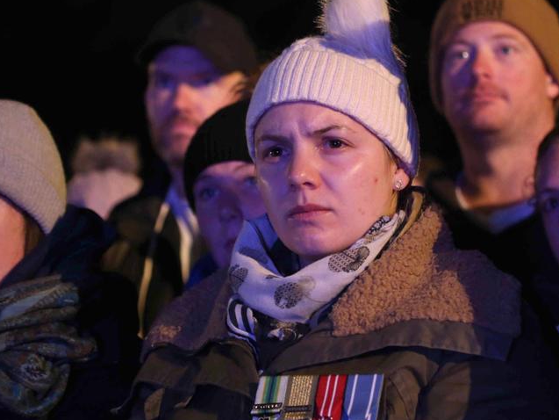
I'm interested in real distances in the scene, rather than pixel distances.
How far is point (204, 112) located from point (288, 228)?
2.01 metres

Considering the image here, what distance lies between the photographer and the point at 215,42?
4.65 meters

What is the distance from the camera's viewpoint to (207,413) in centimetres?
263

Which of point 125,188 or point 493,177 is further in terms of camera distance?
point 125,188

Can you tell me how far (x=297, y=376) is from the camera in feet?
8.15

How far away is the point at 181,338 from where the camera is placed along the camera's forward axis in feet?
9.19

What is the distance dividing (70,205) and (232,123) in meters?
0.58

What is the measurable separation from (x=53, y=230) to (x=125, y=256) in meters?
0.61

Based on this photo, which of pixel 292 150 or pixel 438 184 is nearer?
pixel 292 150

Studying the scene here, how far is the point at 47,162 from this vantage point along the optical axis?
139 inches

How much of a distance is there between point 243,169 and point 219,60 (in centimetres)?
104

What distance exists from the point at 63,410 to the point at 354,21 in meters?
1.32

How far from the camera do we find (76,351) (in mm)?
3239

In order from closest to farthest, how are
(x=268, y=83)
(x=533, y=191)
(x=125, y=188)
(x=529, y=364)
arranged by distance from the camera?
(x=529, y=364) → (x=268, y=83) → (x=533, y=191) → (x=125, y=188)

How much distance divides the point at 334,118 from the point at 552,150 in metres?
0.95

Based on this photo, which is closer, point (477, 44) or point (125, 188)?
point (477, 44)

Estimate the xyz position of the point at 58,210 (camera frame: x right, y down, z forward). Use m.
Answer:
(-0.68, 0.00, 3.52)

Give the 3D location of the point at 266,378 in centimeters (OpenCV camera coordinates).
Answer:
(-3, 37, 253)

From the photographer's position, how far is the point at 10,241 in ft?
11.1

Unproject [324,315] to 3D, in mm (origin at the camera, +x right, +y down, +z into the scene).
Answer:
(104, 245, 2641)

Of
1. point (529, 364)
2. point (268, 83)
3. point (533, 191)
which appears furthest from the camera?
point (533, 191)

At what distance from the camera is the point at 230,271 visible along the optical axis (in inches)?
110

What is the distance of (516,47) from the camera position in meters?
4.21
